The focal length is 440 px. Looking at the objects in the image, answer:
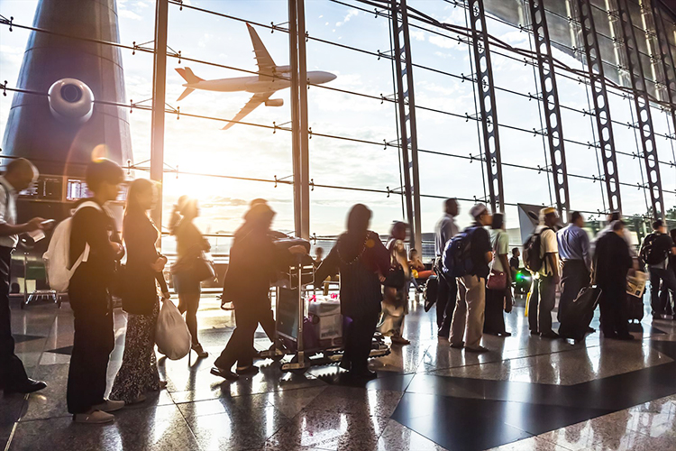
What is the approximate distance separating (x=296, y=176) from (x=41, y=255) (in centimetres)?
410

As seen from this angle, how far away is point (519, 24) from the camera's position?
39.5ft

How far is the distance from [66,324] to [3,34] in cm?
433

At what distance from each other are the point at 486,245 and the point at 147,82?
587 centimetres

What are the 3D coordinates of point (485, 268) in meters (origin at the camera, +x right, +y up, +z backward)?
(1.25, -0.36, -3.70)

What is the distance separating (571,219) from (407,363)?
2.54 metres

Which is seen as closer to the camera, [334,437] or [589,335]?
[334,437]

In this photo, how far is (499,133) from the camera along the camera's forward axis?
10.6m

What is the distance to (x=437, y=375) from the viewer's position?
9.68 feet

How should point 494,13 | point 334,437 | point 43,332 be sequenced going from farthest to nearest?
point 494,13
point 43,332
point 334,437

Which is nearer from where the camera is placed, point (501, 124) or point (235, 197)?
point (235, 197)

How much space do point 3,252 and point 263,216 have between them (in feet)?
4.95

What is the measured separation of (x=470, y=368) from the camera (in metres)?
3.16

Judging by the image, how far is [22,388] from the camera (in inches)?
96.2

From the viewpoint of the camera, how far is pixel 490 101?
1057 cm

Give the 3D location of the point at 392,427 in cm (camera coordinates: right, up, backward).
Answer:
(25, -93, -203)

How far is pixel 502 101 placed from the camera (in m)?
10.9

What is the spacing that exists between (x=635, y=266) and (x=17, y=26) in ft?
27.9

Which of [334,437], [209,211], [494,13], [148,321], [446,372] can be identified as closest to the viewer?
[334,437]

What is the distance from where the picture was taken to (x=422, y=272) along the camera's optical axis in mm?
9062

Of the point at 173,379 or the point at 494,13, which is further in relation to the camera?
the point at 494,13

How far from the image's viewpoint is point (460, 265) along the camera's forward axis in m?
3.72

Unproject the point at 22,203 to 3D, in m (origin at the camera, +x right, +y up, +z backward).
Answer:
(-4.52, 0.32, -6.27)
